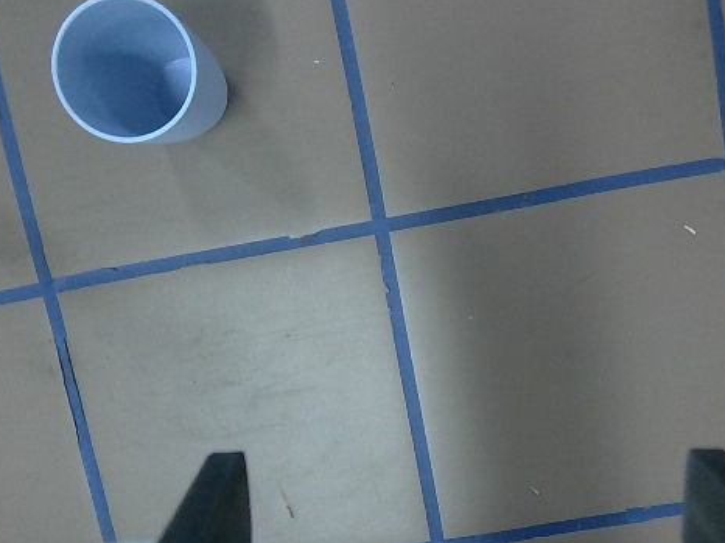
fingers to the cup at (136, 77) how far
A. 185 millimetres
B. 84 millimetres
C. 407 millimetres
C.
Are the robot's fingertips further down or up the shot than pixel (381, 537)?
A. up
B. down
A.
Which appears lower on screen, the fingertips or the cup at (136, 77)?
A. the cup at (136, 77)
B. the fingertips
B.
